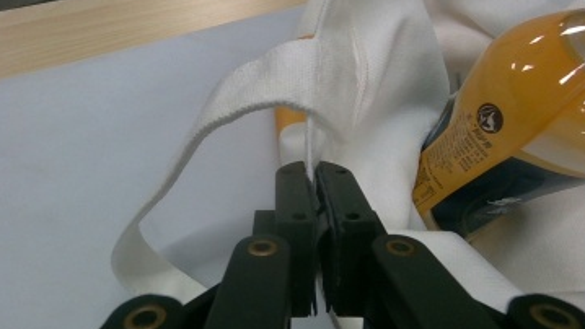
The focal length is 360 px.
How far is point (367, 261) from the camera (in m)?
0.077
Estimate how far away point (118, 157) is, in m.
0.226
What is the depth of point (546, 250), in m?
0.183
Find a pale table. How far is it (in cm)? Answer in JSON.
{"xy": [30, 176], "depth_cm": 21.5}
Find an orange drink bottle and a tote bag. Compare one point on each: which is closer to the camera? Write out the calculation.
Orange drink bottle: at (533, 113), depth ≈ 11.2 cm
Tote bag: at (387, 78), depth ≈ 16.5 cm
Depths: 11.2 < 16.5
Closer to the camera: orange drink bottle
